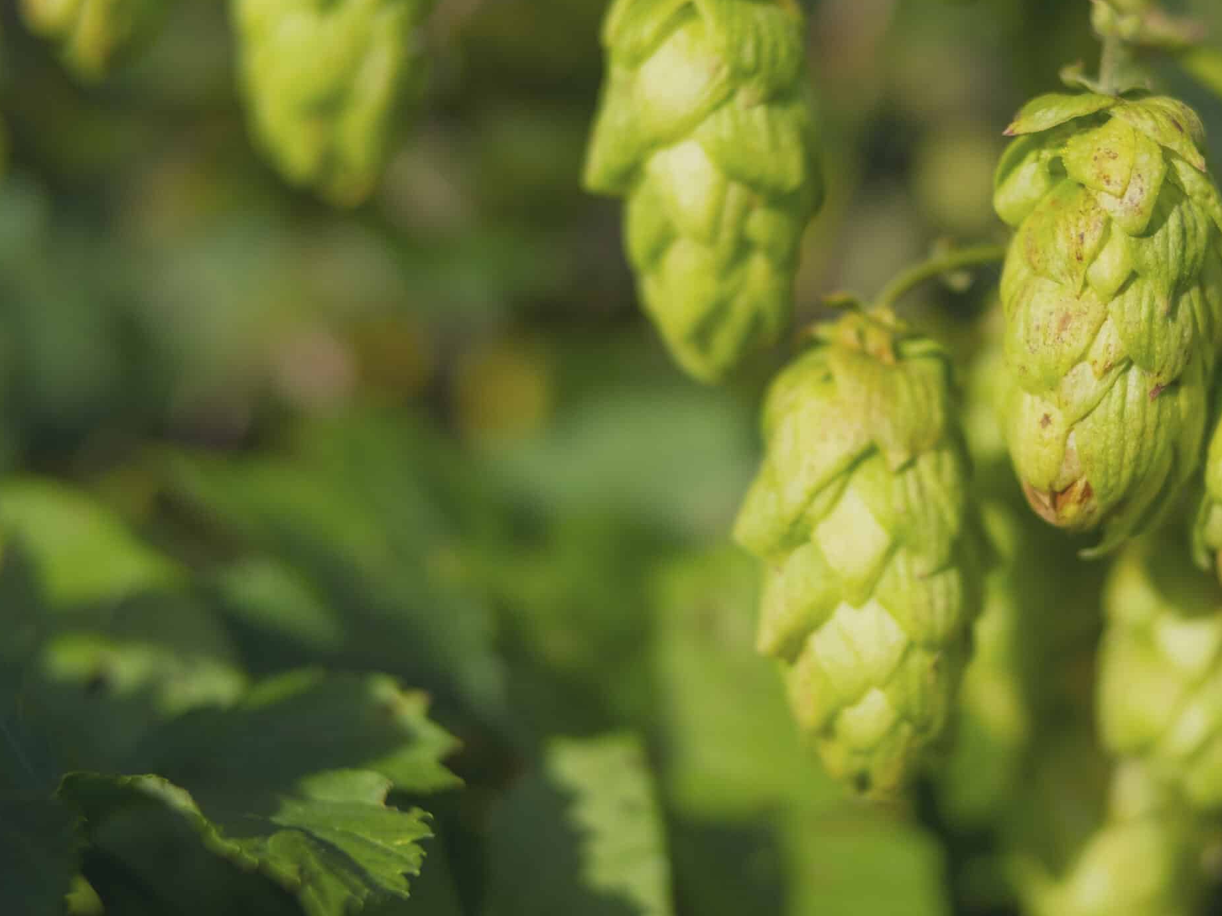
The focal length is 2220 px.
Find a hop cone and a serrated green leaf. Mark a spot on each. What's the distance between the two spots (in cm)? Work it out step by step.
Hop cone: pixel (864, 546), depth ≈ 18.0 cm
Serrated green leaf: pixel (287, 831), depth ≈ 17.9 cm
Offset in the image plane ≈ 5.2 cm
Depth offset = 18.0 − 17.9 = 0.1 cm
Straight-line distance = √(offset in the image plane² + depth offset²) = √(5.2² + 0.1²) = 5.2 cm
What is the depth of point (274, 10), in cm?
21.9
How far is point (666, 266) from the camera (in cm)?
19.3
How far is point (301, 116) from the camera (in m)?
0.223
